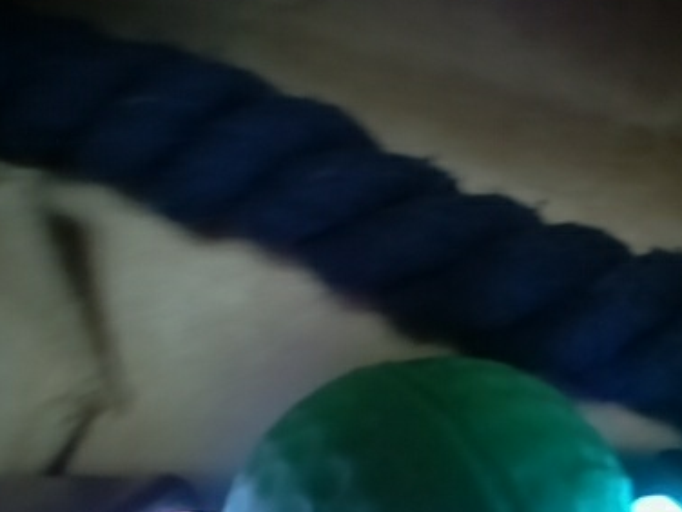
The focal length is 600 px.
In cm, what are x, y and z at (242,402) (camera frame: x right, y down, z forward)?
(-1.2, 1.8, 7.3)

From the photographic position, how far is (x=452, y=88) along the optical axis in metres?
0.071

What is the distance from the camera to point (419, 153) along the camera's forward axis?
2.84 inches

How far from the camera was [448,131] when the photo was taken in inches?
2.82

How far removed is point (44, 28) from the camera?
0.234 feet

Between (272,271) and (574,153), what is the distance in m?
0.039

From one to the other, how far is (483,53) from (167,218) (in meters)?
0.042

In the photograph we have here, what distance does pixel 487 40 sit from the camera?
70 mm

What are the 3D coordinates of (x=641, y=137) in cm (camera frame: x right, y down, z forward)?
(3.6, -1.5, 7.0)

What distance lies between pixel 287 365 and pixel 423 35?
42mm

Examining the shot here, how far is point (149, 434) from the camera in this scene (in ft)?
0.238

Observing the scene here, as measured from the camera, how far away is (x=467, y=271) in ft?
0.220

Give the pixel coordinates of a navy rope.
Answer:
(438, 249)

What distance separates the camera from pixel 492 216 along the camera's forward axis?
2.65 inches

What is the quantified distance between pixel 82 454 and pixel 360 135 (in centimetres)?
5.1
